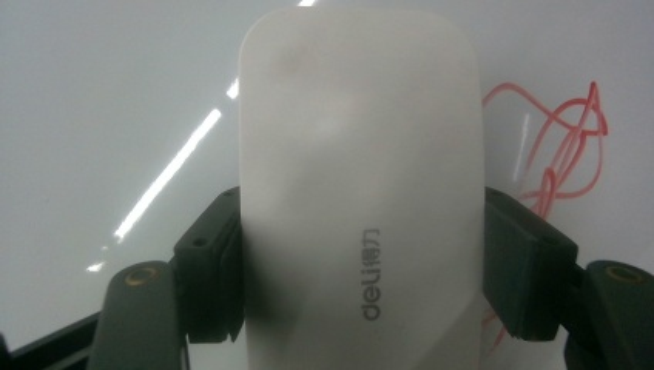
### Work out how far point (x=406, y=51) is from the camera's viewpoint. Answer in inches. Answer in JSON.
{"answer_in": 3}

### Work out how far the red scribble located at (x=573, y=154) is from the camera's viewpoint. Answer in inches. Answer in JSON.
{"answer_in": 5}

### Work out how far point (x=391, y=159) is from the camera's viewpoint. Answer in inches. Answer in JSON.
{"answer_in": 3}

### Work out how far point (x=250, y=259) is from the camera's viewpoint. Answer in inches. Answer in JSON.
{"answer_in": 3}

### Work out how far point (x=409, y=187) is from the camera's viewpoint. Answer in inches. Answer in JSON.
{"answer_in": 3}

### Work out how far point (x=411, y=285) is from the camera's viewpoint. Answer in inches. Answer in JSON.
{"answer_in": 3}

